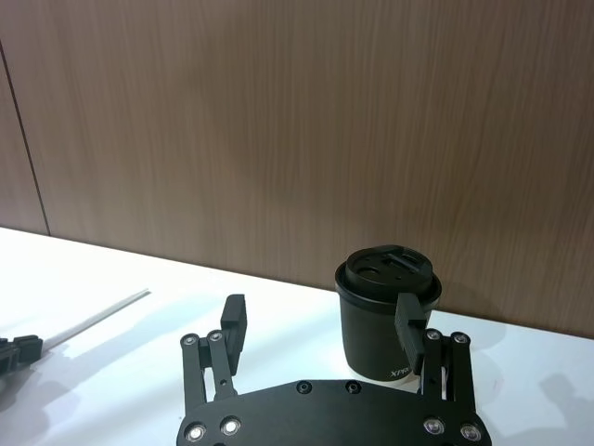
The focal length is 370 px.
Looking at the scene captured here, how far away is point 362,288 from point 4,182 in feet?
2.126

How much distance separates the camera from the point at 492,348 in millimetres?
376

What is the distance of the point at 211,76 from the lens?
1.400ft

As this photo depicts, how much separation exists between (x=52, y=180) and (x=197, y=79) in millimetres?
322

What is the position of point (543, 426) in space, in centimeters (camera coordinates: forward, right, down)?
(29.3, 19.9, 16.5)

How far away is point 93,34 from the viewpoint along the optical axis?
0.456 meters

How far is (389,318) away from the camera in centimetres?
28.0

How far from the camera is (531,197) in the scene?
364 mm

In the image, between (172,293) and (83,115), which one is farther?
(83,115)

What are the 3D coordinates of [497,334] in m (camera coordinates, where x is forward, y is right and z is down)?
(0.398, 0.218, 0.122)

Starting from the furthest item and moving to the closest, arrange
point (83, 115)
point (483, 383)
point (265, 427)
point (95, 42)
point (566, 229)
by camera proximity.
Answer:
1. point (83, 115)
2. point (95, 42)
3. point (566, 229)
4. point (483, 383)
5. point (265, 427)

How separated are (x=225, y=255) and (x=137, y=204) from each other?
0.502 ft

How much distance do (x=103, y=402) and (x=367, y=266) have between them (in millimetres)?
252

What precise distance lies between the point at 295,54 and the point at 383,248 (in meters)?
0.225

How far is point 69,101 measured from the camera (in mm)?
506

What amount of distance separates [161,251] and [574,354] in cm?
53.1

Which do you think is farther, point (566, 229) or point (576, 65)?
point (566, 229)

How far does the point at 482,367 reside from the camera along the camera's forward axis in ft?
1.151

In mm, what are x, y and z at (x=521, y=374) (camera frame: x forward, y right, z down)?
(343, 211, 144)

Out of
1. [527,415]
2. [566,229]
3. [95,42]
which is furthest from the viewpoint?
[95,42]

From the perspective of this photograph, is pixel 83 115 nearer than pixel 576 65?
No

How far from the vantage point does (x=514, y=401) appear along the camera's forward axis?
0.315 metres

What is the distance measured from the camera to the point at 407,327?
0.160 metres
